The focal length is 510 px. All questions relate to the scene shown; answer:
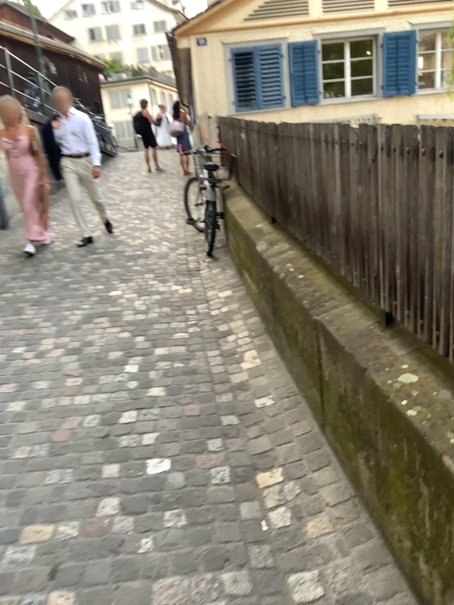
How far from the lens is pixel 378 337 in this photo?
1.71 meters

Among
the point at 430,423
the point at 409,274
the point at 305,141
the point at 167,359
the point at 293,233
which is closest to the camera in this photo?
the point at 430,423

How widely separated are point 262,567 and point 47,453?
3.68ft

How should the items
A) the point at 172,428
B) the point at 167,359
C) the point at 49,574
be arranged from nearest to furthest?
1. the point at 49,574
2. the point at 172,428
3. the point at 167,359

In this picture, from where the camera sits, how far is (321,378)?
2.04 meters

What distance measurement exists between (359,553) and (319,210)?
1322mm

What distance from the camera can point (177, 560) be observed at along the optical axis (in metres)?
1.71

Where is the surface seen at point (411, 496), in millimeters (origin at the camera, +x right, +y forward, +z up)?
(482, 1337, -514)

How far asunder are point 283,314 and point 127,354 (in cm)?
118

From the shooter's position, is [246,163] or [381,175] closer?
[381,175]

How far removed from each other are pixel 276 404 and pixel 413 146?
151 centimetres

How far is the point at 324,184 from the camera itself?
2.08 meters

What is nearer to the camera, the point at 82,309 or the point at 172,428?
the point at 172,428

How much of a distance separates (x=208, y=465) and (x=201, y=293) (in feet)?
6.89

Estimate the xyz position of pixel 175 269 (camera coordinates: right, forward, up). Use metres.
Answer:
(-0.49, 4.75, 0.29)

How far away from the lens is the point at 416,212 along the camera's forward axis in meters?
1.36

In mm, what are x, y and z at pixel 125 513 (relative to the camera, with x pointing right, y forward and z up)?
(-387, 1922, -801)

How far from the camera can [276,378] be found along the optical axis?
2703mm

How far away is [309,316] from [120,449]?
103 centimetres

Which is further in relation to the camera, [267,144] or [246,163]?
[246,163]

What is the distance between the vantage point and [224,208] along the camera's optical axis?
15.0ft

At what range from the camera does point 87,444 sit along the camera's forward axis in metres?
2.33

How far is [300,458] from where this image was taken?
6.88 ft
